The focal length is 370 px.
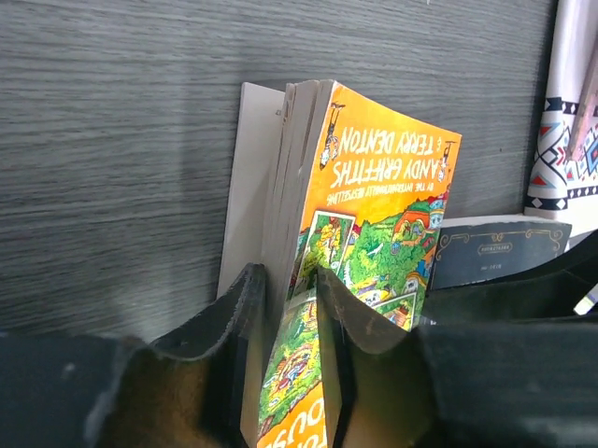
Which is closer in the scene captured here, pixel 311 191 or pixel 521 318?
pixel 311 191

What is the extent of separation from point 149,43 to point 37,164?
0.057 m

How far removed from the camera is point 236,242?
170 mm

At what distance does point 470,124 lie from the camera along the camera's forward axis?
0.803ft

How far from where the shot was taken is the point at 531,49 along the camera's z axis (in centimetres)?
26.3

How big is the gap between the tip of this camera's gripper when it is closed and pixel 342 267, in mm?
31

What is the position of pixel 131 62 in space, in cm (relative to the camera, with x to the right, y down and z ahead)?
(-6.0, -5.9, 13.0)

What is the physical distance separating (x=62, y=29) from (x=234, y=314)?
4.21 inches

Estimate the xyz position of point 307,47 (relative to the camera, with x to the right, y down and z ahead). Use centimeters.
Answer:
(0.4, -8.2, 16.6)

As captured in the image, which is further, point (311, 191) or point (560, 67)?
point (560, 67)

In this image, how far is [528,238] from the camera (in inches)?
11.02

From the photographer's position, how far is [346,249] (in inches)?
6.53

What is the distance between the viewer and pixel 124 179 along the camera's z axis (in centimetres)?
13.8

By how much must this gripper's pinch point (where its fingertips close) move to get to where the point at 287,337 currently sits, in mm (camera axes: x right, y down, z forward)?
(-2, 29, 8)

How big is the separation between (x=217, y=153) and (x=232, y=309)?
77 mm

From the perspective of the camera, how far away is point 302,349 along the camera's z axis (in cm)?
16.8

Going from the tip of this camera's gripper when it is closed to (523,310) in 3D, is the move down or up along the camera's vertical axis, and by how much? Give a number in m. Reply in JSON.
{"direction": "down", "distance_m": 0.033}

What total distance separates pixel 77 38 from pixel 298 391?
17.0 cm

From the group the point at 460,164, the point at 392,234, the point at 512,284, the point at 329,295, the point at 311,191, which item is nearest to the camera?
the point at 329,295

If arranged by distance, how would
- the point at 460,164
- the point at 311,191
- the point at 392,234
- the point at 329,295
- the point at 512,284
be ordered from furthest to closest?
1. the point at 460,164
2. the point at 512,284
3. the point at 392,234
4. the point at 311,191
5. the point at 329,295

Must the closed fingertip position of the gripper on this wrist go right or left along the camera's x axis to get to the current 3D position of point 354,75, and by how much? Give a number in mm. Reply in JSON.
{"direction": "right", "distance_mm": 31}

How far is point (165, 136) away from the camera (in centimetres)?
14.3

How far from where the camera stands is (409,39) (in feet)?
0.649

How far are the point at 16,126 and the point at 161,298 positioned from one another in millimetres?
82

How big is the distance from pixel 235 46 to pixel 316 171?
2.48 inches

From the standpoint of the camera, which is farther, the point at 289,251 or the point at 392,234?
the point at 392,234

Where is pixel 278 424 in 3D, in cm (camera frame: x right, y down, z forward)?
(-1.0, 9.5, 17.5)
